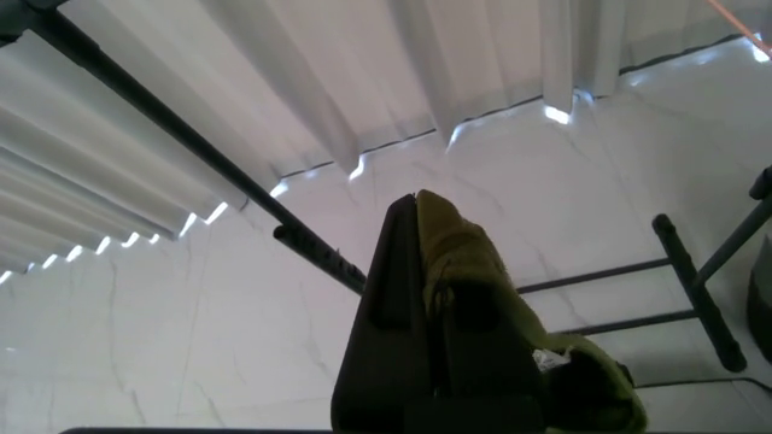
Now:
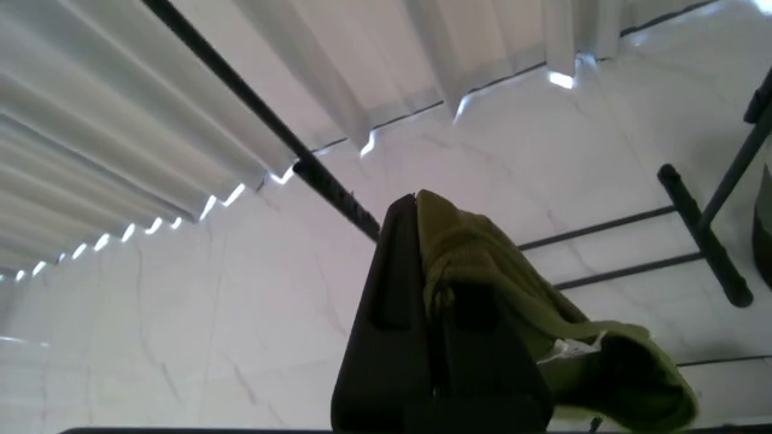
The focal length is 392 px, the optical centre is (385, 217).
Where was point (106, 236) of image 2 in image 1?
[79, 248]
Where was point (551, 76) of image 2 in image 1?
[547, 111]
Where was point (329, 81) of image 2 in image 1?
[320, 105]
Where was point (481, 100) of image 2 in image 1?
[475, 130]
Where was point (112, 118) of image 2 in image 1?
[87, 134]
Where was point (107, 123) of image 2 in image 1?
[82, 139]
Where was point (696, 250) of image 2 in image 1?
[689, 307]
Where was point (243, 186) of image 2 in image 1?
[225, 204]
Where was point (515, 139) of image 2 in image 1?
[509, 175]
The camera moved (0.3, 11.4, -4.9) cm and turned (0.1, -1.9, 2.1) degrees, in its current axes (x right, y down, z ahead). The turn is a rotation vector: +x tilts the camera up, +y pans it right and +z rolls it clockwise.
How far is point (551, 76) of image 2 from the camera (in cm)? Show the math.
In image 1: (547, 111)
Lens distortion: small
Corrected for the turn = (547, 111) rotated by (-0.1, 1.9, -2.1) degrees = (558, 104)
Shift in y = 104 - 76 = 28 px
Pixels from centre = 104 - 217 = -113 px
Depth = (focal length × move down - pixels from centre × move ahead) / shift = (392 × 11.4 - (-113) × (-4.9)) / 28 = (4468.8 - 553.7) / 28 = 3915.1 / 28 = 139.8 cm
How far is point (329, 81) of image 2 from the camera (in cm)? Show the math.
In image 1: (320, 105)
Lens distortion: small
Corrected for the turn = (320, 105) rotated by (-0.1, 1.9, -2.1) degrees = (329, 109)
Shift in y = 109 - 81 = 28 px
Pixels from centre = 109 - 217 = -108 px
Depth = (focal length × move down - pixels from centre × move ahead) / shift = (392 × 11.4 - (-108) × (-4.9)) / 28 = (4468.8 - 529.2) / 28 = 3939.6 / 28 = 140.7 cm
